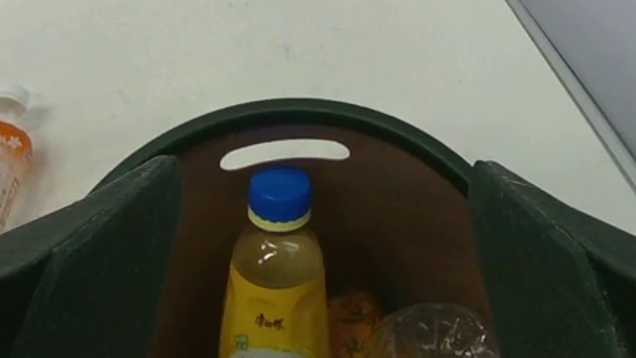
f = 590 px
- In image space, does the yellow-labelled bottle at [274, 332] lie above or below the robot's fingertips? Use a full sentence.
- The yellow-labelled bottle at [274, 332] appears below the robot's fingertips in the image.
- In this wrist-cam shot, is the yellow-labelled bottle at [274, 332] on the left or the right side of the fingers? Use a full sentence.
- The yellow-labelled bottle at [274, 332] is positioned to the gripper's left.
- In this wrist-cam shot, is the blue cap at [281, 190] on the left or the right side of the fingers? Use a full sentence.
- The blue cap at [281, 190] is positioned to the gripper's left.
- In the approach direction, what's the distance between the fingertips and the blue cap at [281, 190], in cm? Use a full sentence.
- In the gripper's forward direction, the gap from the tips to the blue cap at [281, 190] measures 6.4 centimeters.
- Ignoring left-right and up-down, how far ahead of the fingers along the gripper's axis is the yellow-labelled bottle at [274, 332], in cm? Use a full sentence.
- The approach-axis offset between the TCP and the yellow-labelled bottle at [274, 332] is 1.7 centimeters.
